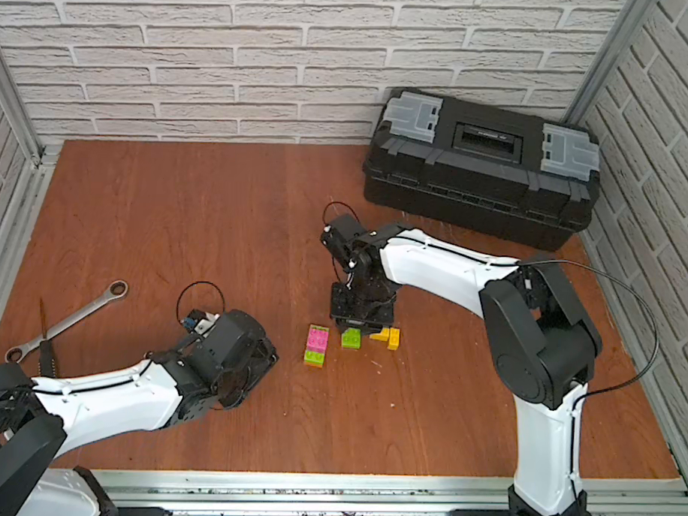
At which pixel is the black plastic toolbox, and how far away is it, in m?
(508, 175), 0.966 m
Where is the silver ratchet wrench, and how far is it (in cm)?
(117, 291), 99.2 cm
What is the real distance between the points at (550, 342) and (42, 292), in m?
0.84
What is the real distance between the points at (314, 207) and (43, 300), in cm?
55.1
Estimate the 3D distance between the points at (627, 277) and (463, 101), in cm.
45.6
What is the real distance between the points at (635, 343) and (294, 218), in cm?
67.0
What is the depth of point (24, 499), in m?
0.46
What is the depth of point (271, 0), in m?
0.99
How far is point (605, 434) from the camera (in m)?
0.85
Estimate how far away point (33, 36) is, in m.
1.04
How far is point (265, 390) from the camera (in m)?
0.89
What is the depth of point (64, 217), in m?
1.11
